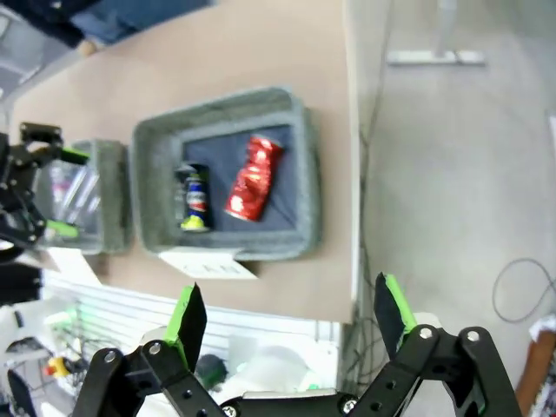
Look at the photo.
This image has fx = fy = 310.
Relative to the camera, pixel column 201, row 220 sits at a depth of 50.0cm.
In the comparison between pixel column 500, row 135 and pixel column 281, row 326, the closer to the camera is pixel column 281, row 326.
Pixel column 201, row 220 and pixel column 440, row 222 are 103.2cm apart.
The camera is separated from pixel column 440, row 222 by 117.5cm.
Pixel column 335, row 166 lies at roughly 47.3cm from the camera.
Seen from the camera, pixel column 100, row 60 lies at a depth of 67.5cm.
